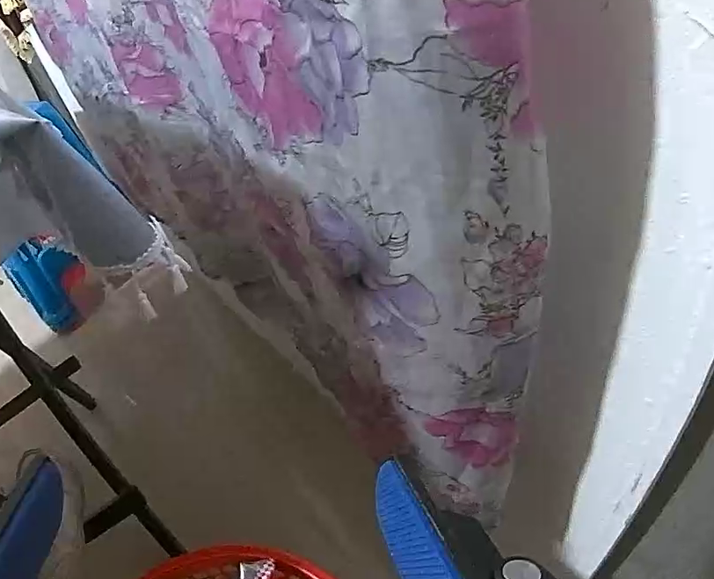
Is it the surface at <130, 266> or the surface at <563, 132> that's farther from the camera?
surface at <130, 266>
If you measured straight from the surface at <494, 242> to the surface at <203, 401> with a ruler, what would you get in inches? Number only.
35.2
the depth at the surface at <494, 242> in inches? Number only.
8.5
Depth reading at the surface at <382, 202> in inches? Number only.
8.9
